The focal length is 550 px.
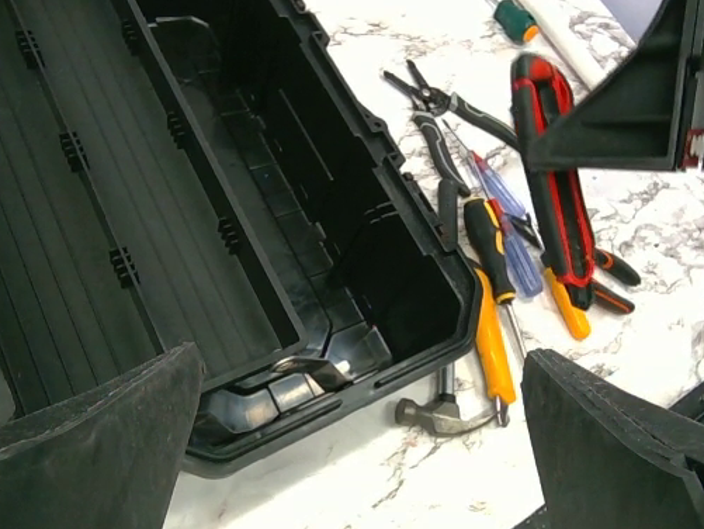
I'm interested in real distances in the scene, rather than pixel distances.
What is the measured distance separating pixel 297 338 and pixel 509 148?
1.406ft

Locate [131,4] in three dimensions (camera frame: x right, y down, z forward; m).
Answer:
(-0.121, -0.143, 0.318)

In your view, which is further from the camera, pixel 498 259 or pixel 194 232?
pixel 498 259

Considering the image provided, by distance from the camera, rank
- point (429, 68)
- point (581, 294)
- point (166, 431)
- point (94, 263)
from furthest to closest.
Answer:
point (429, 68), point (581, 294), point (94, 263), point (166, 431)

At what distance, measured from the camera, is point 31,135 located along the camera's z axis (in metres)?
0.286

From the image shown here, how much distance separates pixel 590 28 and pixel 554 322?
1.655 feet

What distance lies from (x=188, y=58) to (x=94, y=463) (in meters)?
0.485

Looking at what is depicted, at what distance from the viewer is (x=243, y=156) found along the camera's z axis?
0.481m

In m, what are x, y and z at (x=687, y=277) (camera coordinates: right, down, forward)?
(0.376, 0.014, 0.589)

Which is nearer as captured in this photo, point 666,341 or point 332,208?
point 332,208

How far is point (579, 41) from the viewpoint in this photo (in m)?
0.752

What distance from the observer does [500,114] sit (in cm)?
62.2

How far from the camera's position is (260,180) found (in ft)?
1.559

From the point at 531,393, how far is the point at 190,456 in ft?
0.599

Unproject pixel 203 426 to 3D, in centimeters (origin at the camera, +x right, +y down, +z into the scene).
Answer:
(-7.0, 7.7, 26.0)

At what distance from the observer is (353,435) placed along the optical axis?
39.4cm

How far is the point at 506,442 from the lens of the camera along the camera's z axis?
1.401 feet

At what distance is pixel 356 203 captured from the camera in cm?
41.1

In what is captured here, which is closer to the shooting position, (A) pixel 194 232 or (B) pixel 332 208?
(A) pixel 194 232

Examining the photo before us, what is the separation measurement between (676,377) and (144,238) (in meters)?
0.500

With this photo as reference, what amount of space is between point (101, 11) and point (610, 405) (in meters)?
0.355

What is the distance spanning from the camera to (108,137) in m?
0.299

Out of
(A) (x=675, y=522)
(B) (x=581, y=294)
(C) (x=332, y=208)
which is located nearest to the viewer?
(A) (x=675, y=522)
